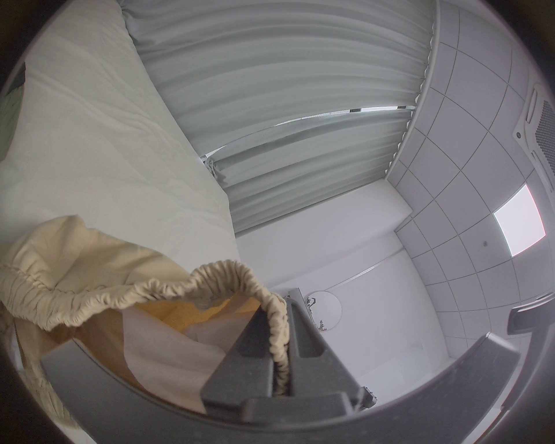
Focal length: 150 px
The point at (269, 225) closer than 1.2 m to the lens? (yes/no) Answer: No.
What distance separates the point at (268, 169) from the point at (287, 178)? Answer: 0.28 m.
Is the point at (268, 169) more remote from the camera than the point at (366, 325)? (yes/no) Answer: No.
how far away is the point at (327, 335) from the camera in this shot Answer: 2.01 m.
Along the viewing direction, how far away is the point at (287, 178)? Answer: 1.65 m.
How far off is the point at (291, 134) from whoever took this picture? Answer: 1.22 m.
